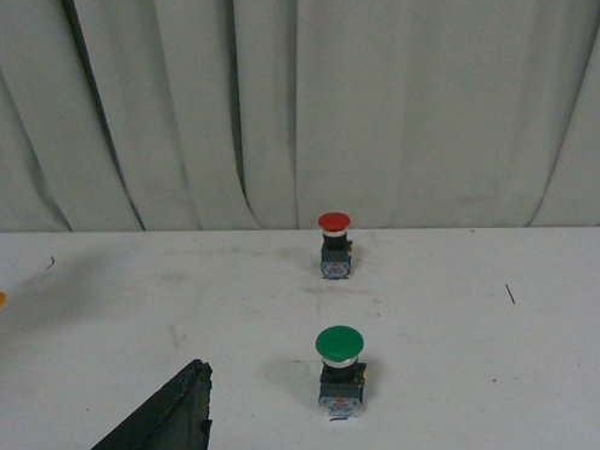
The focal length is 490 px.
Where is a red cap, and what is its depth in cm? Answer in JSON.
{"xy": [333, 222], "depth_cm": 56.4}
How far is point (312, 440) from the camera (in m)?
0.39
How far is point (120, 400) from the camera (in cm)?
43.2
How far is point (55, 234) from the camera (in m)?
0.70
